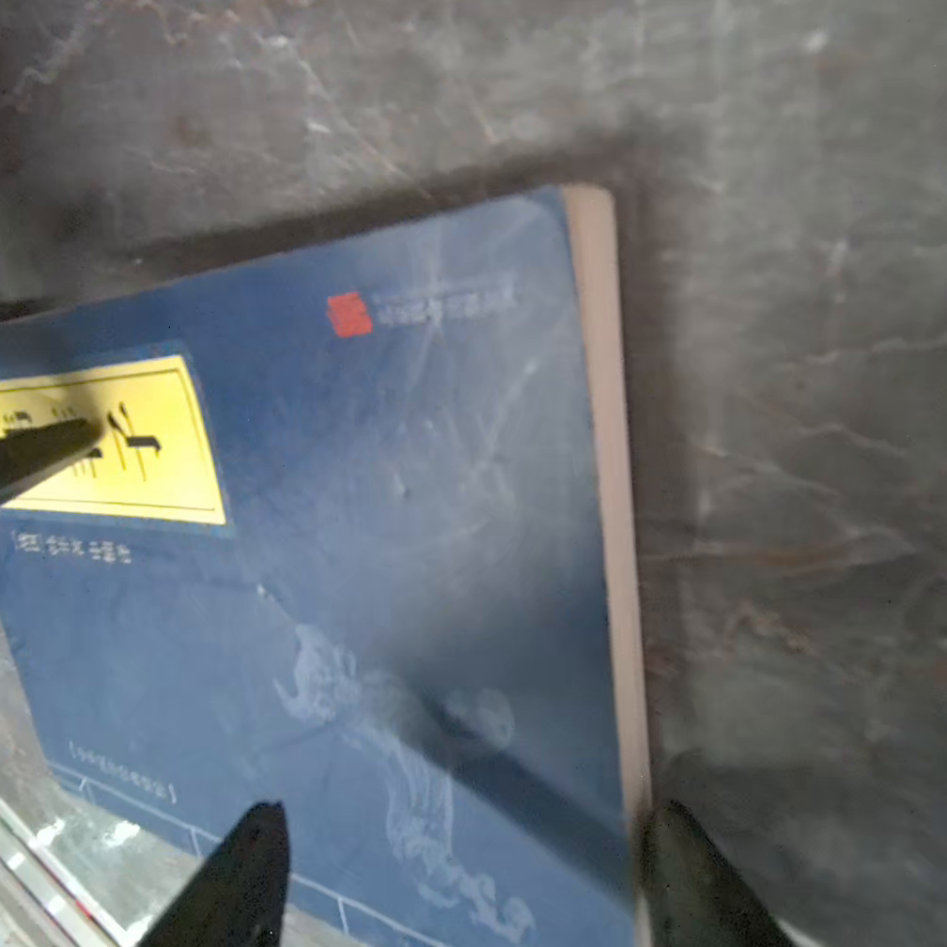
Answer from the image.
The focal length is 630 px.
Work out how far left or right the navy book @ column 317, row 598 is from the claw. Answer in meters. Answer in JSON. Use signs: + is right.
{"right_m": -0.025}
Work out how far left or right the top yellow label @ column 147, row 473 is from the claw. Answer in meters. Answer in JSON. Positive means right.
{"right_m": -0.064}
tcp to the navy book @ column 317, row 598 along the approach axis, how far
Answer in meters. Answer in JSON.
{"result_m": 0.034}
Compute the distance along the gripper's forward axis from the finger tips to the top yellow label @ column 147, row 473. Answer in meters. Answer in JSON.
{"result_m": 0.059}
